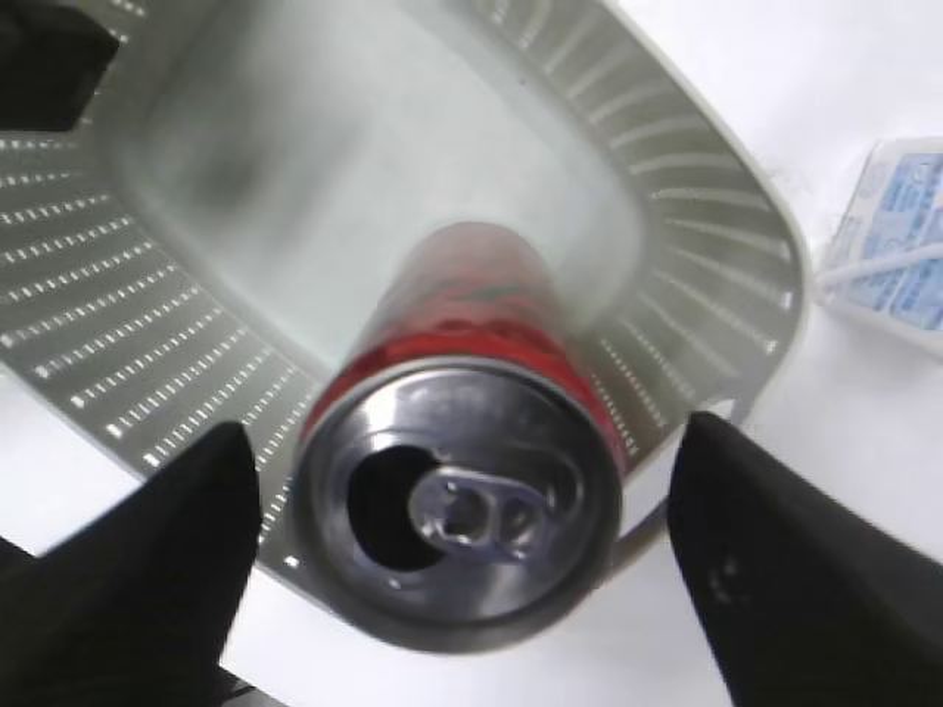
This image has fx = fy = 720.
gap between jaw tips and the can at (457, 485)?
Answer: 2.9 centimetres.
